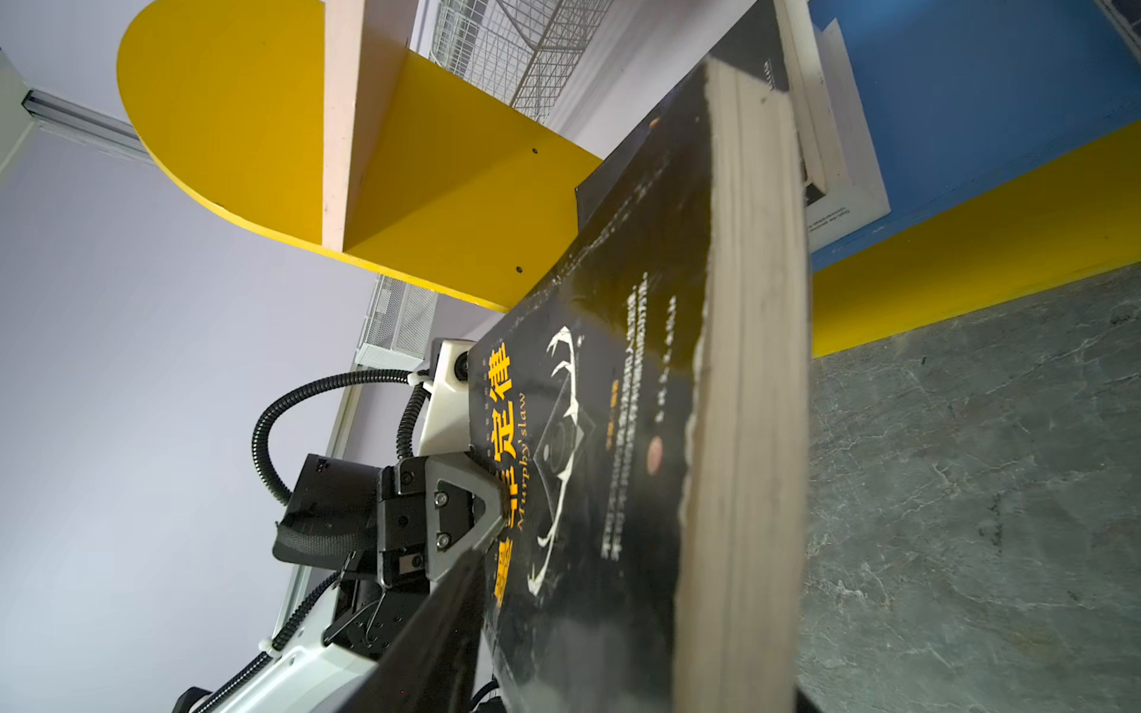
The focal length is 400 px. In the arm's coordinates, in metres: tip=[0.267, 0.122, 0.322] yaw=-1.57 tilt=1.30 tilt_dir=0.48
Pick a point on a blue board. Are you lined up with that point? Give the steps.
Blue board: at (988, 92)
Where the gripper would land, going straight down: (1036, 586)
Gap right in the image ≈ 0.106 m, ignoring height (the point only appears left of the landing spot because of the viewpoint)
Gap up in the image ≈ 0.184 m
Image right, in the arm's axes = (cos(yaw), sin(yaw)) = (cos(-1.57), sin(-1.57)) = (0.001, -1.000)
Image up, in the arm's axes = (-sin(yaw), cos(yaw)) = (1.000, 0.001)
Move = gap right × image right + gap up × image up = 0.106 × (0.001, -1.000) + 0.184 × (1.000, 0.001) = (0.184, -0.106) m
Goal = tip + move = (0.267, 0.122) + (0.184, -0.106) = (0.451, 0.016) m
Length of the move = √(0.184² + (-0.106)²) = 0.212 m
Lined up (within 0.02 m)? 0.212 ≥ 0.02, so no
